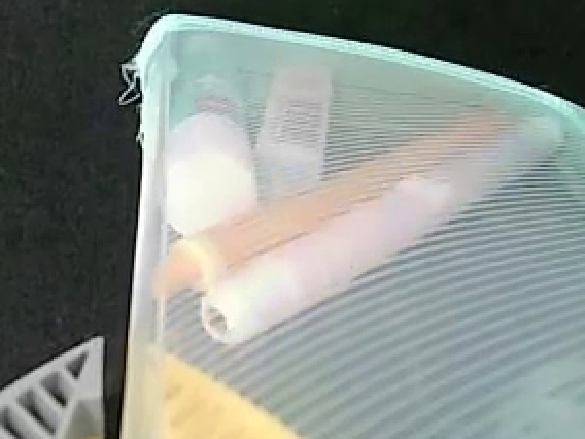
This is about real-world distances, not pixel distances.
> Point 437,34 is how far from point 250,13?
1.8 inches
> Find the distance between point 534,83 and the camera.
9.5 inches
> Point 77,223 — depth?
9.2 inches
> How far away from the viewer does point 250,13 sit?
8.9 inches
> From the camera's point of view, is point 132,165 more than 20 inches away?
no
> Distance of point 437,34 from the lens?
9.3 inches
